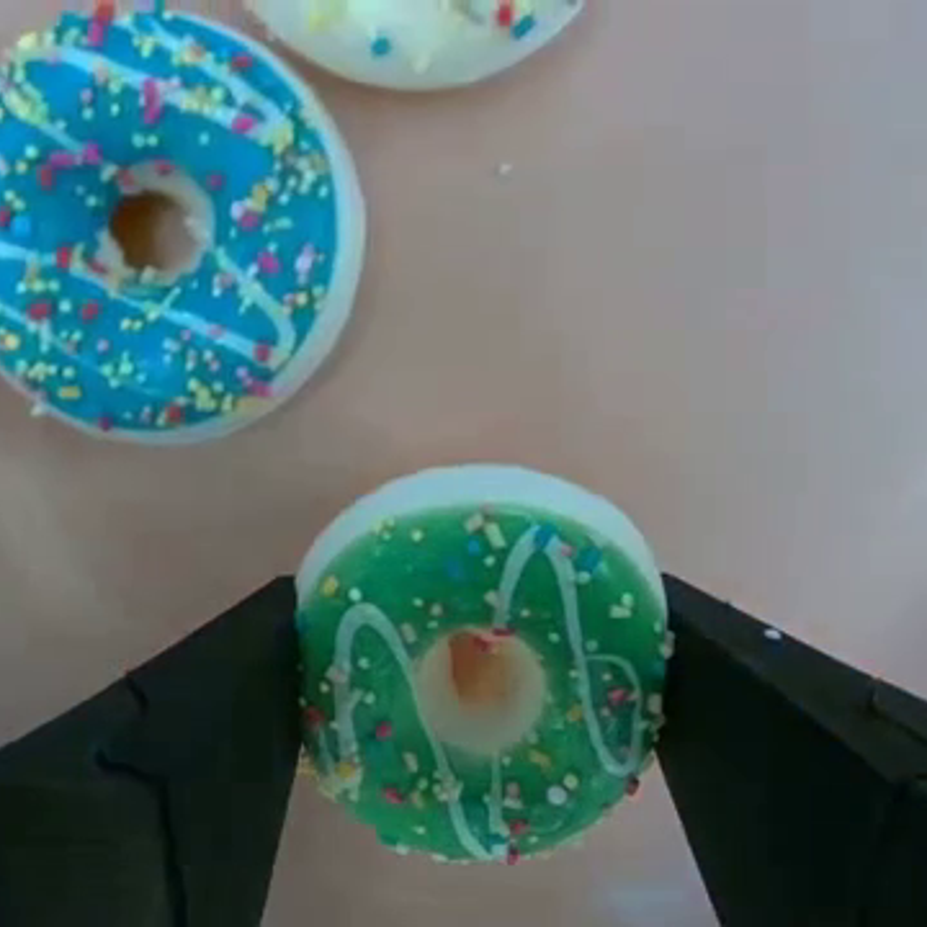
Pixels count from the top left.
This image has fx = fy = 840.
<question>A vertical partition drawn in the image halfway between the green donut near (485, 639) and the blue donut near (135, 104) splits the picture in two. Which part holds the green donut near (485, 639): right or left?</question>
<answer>right</answer>
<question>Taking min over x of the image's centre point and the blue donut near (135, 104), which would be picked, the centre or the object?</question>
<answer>the object</answer>
